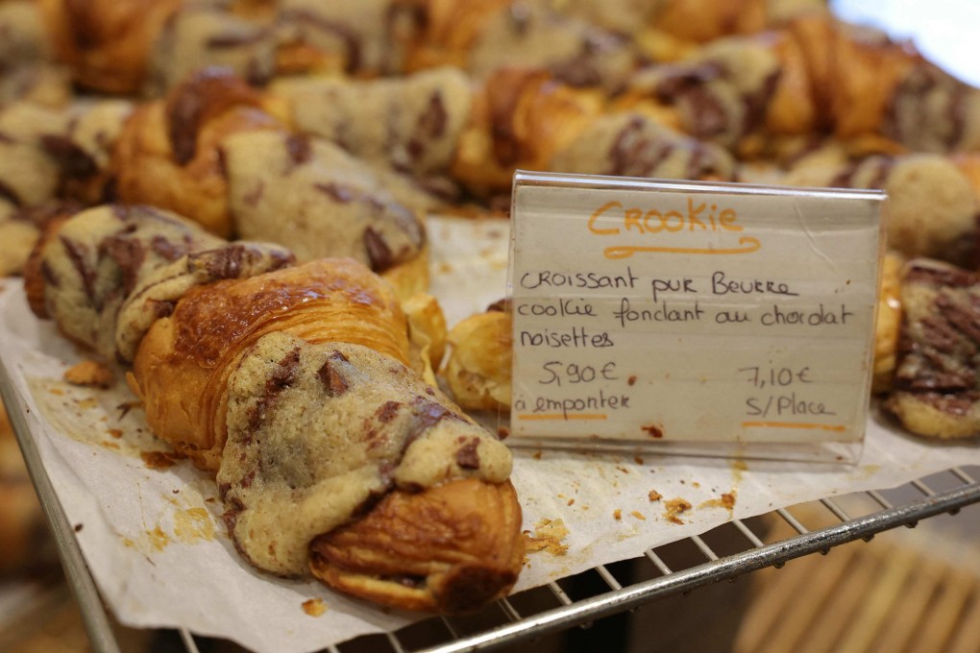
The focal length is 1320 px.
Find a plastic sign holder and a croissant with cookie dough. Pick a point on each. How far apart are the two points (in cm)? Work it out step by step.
Plastic sign holder: pixel (694, 315), depth: about 36.8 cm
Croissant with cookie dough: pixel (292, 406), depth: about 33.5 cm
Gap in the image plane: about 11.0 cm
Depth gap = 36.8 - 33.5 = 3.3 cm
Distance = sqrt(gap in the image plane^2 + depth gap^2) = sqrt(11.0^2 + 3.3^2) = 11.5 cm
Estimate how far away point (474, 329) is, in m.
0.387
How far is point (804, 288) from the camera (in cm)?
36.9
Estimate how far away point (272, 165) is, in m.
0.454
